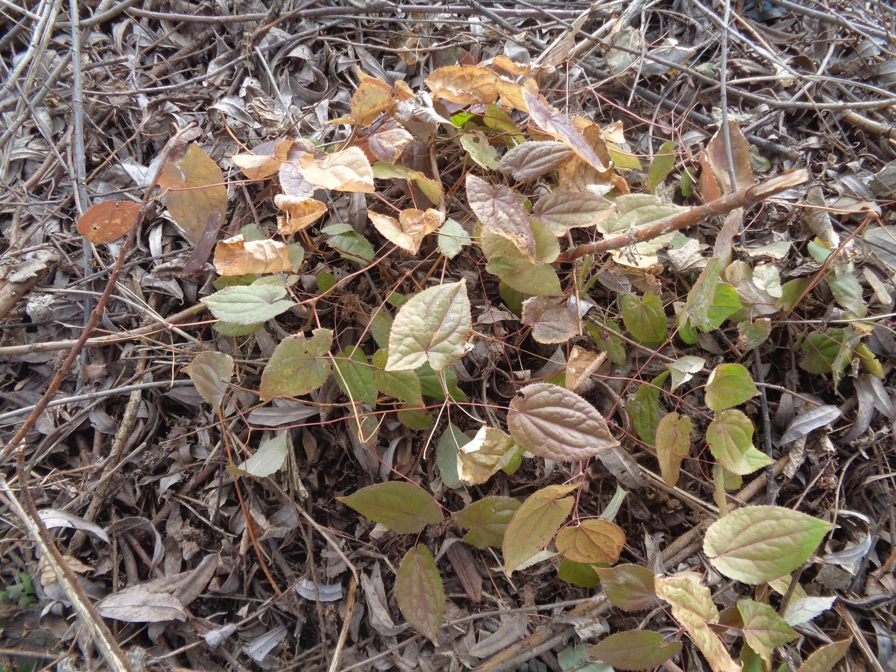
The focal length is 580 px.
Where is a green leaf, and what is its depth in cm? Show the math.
Pixel: (763, 542)
Edge pixels: (703, 551), (831, 528)
Span in the image = sqrt((831 - 703)^2 + (551 - 528)^2) = 130 px
Actual span: about 7.1 cm
Depth = focal length * actual span / span in the image = 580 * 7.1 / 130 = 31.7 cm
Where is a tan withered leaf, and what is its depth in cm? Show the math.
Pixel: (194, 191)
Edge pixels: (190, 145), (197, 239)
Span in the image = sqrt((197 - 190)^2 + (239 - 145)^2) = 94 px
Actual span: about 6.3 cm
Depth = focal length * actual span / span in the image = 580 * 6.3 / 94 = 38.9 cm
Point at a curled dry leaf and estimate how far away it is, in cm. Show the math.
Pixel: (557, 424)
Edge pixels: (510, 405), (616, 445)
Span in the image = sqrt((616 - 510)^2 + (445 - 405)^2) = 113 px
Actual span: about 6.2 cm
Depth = focal length * actual span / span in the image = 580 * 6.2 / 113 = 31.8 cm
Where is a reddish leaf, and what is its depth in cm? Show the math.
Pixel: (420, 591)
Edge pixels: (414, 548), (434, 643)
Span in the image = sqrt((434 - 414)^2 + (643 - 548)^2) = 97 px
Actual span: about 5.8 cm
Depth = focal length * actual span / span in the image = 580 * 5.8 / 97 = 34.7 cm
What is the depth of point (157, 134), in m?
0.458
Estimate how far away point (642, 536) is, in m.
0.383
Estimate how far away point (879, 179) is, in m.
0.443
